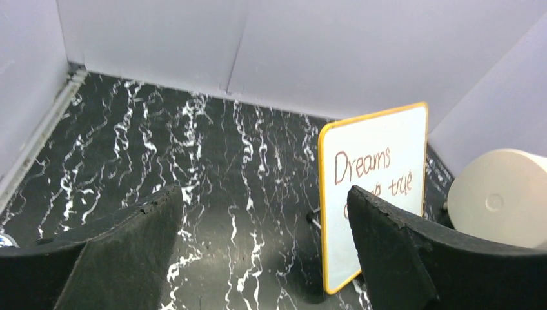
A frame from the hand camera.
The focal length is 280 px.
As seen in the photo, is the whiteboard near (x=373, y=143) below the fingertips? no
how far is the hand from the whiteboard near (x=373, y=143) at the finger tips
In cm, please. 36.6
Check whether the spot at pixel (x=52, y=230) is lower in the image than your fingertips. yes
